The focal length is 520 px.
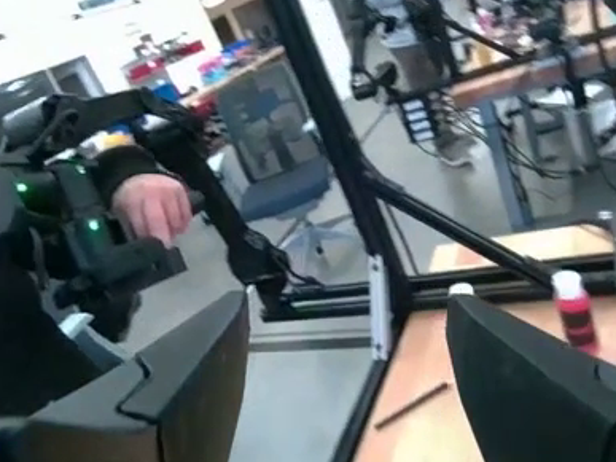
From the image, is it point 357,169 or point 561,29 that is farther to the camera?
point 561,29

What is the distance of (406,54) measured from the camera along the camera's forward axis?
2.090 meters

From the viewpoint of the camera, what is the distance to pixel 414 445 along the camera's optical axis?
58.7 centimetres

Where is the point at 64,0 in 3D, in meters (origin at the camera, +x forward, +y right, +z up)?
(4.784, -2.285, 2.158)

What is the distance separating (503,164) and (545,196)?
410 millimetres

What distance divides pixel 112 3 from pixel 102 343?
450.4 centimetres

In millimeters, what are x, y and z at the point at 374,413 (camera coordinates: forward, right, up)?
(656, 85, -231)

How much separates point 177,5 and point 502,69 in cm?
448.3

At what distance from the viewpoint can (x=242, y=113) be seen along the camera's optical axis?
3126mm

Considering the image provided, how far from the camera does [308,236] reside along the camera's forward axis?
307.2cm

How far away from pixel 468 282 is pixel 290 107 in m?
2.390

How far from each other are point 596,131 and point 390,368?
240.2 centimetres

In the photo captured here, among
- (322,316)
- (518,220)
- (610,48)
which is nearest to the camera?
(322,316)

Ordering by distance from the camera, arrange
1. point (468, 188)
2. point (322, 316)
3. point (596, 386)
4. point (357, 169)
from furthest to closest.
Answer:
1. point (468, 188)
2. point (322, 316)
3. point (357, 169)
4. point (596, 386)

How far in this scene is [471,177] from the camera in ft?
10.261

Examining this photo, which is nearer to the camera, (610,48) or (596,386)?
(596,386)

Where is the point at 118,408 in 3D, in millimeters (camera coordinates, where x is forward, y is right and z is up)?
(61, -22, -21)

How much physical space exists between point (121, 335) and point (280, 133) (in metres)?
1.657

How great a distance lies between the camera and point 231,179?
3185mm

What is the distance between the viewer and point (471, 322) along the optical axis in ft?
0.303

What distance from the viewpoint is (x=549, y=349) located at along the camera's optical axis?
7.8 centimetres

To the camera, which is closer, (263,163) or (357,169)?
(357,169)

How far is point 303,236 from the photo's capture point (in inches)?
122.28
